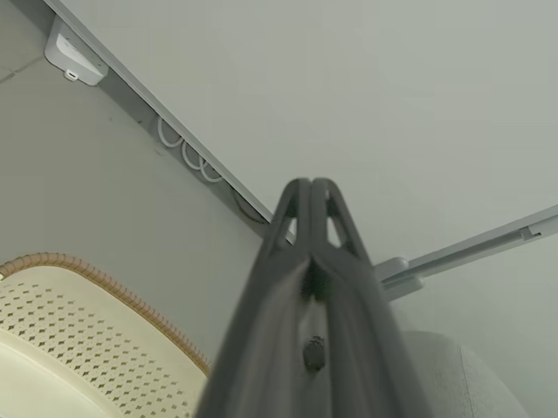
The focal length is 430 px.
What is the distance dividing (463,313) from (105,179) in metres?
0.828

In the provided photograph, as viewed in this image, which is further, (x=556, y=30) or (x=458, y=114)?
(x=458, y=114)

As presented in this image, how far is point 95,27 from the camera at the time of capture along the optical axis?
0.646 metres

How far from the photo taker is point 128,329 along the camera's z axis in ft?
1.549

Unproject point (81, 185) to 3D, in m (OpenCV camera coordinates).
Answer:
(-0.282, -0.035, 0.639)

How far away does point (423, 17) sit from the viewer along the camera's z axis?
1.836ft

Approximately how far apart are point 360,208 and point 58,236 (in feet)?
1.633

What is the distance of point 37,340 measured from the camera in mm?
489

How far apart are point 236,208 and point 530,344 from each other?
0.806 meters

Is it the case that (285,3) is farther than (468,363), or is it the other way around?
(468,363)

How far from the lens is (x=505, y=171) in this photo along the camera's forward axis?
2.349 feet

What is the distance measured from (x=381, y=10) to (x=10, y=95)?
0.526 metres

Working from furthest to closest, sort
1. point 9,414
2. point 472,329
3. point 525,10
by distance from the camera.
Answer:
1. point 472,329
2. point 525,10
3. point 9,414

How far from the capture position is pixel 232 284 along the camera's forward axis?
810 millimetres

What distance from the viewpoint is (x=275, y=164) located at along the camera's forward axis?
0.777 m

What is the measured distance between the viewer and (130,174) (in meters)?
0.721

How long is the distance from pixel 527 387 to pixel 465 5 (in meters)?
1.096

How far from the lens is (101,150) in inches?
27.25

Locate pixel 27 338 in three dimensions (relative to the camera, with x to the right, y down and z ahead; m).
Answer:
(-0.263, 0.134, 0.484)

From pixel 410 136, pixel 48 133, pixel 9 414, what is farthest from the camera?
pixel 410 136

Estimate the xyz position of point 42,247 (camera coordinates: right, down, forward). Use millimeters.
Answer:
(-293, 46, 564)

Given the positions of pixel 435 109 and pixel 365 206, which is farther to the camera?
pixel 365 206

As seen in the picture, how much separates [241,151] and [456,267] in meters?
0.521
